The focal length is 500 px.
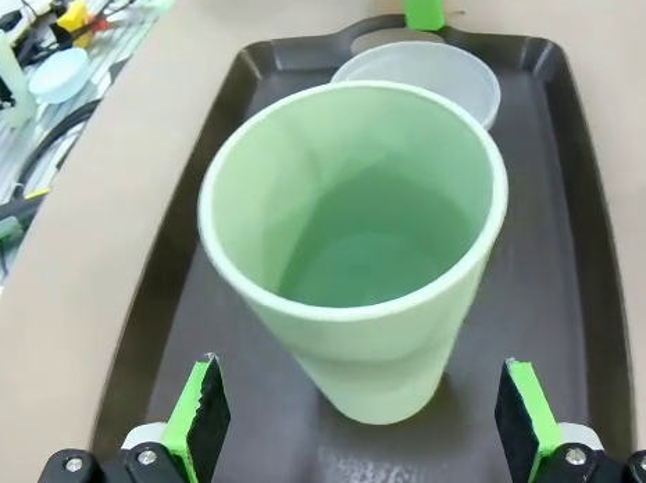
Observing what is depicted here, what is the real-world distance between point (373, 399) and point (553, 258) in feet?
0.534

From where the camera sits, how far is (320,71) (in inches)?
16.99

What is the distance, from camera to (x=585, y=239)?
282mm

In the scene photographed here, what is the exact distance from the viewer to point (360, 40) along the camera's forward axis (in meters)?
0.423

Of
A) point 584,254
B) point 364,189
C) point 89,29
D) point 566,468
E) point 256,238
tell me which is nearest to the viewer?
point 566,468

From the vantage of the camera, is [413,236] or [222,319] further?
[222,319]

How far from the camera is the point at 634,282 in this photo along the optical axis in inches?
10.78

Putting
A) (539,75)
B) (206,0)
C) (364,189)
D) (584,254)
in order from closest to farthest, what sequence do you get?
(364,189) → (584,254) → (539,75) → (206,0)

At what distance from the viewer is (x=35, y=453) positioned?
0.276 m

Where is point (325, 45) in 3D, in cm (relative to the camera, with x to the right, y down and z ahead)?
(0.1, -17.5, 42.7)

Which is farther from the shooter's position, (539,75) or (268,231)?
(539,75)

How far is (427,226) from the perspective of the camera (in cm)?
19.9

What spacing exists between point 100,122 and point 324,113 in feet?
1.218

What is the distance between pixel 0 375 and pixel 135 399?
5.26 inches

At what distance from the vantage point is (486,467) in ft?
0.758

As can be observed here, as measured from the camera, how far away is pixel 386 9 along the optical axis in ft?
1.595

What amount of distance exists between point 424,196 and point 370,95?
0.151 feet

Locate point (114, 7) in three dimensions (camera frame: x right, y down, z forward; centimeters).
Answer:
(-40.4, -44.1, 83.6)

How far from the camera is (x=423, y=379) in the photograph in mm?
191

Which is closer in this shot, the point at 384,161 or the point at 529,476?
the point at 529,476

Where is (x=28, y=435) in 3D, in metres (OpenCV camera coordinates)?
(-0.201, 0.131, 0.285)

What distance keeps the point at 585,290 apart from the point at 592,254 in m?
0.023

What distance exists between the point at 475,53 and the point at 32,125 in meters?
0.708
